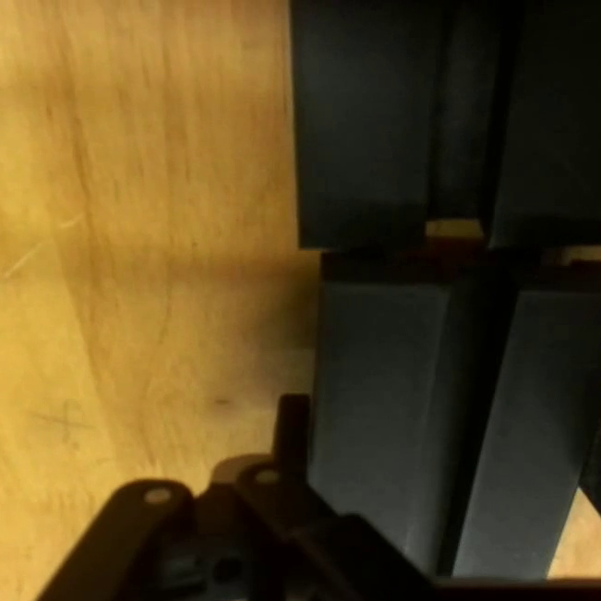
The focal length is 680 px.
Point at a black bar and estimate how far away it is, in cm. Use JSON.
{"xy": [578, 301], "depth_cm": 12.6}
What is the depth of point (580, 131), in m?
0.12
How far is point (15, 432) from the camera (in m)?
0.19
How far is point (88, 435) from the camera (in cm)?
19.2
